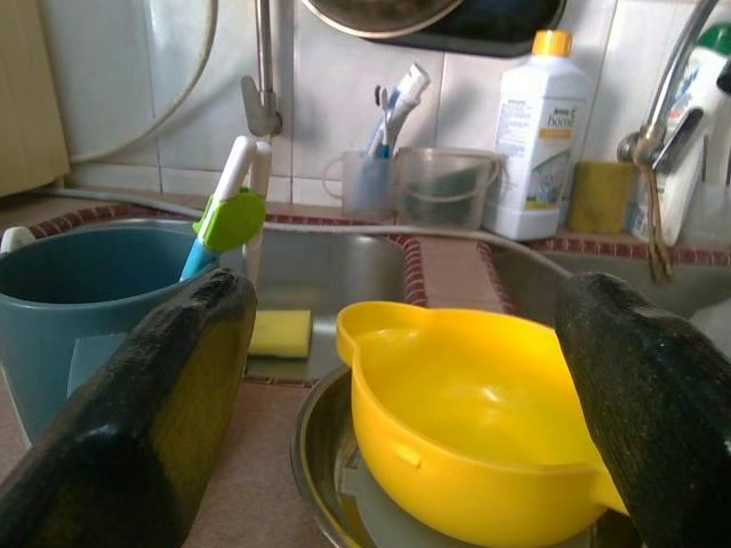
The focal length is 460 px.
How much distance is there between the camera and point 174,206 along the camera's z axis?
581 mm

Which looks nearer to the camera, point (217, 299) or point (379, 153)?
point (217, 299)

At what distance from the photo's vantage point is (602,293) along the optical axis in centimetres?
8.5

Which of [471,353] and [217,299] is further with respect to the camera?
[471,353]

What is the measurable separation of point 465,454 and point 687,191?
0.555m

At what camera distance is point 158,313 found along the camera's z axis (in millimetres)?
73

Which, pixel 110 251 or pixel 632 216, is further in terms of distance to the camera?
pixel 632 216

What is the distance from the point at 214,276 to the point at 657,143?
2.019 feet

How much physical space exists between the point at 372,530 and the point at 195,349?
13.0 centimetres

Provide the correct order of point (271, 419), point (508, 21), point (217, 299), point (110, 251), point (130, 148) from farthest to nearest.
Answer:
point (130, 148) → point (508, 21) → point (271, 419) → point (110, 251) → point (217, 299)

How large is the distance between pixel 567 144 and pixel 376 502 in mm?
472

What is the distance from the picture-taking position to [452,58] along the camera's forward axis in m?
0.572

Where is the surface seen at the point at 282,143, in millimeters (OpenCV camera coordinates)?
(-111, -171, 625)

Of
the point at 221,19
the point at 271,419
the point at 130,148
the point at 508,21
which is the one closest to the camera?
the point at 271,419

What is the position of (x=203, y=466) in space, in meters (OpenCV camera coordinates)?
(-0.026, 0.032, 0.074)

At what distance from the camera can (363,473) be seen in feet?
0.617

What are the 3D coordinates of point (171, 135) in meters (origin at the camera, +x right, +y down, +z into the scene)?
(-0.264, -0.183, 0.629)

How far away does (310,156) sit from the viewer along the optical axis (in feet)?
2.064

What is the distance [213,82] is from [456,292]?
17.02 inches

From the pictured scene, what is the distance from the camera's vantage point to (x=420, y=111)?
1.962 feet

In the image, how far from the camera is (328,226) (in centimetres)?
56.4

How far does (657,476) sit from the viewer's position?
0.215 ft
